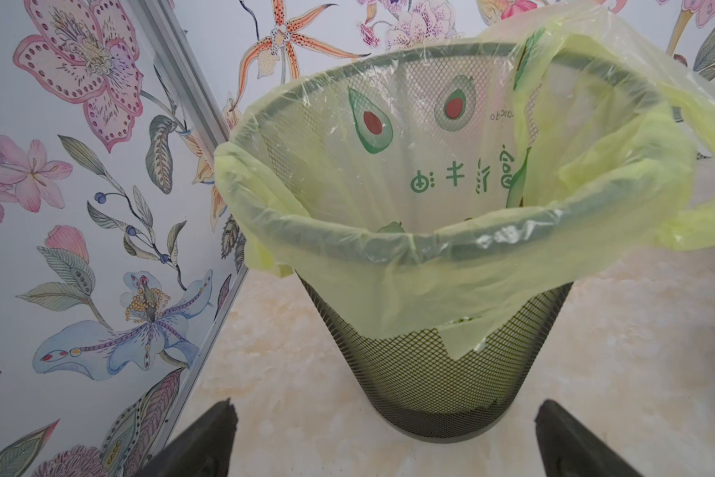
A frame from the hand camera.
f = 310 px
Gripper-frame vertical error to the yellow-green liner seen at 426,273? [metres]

Up by 0.035 metres

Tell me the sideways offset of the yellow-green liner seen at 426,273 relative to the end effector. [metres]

Right by 0.013 metres

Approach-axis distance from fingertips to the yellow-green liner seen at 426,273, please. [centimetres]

2.5 centimetres

